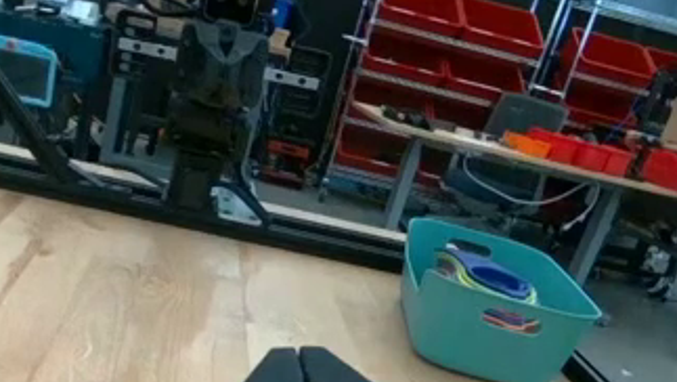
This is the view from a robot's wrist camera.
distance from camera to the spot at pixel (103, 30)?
8.3 feet.
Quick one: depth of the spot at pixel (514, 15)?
13.6 feet.
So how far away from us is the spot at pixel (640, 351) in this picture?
11.0 feet.
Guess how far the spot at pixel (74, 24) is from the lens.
8.1 feet.
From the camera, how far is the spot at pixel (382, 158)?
13.7 feet.
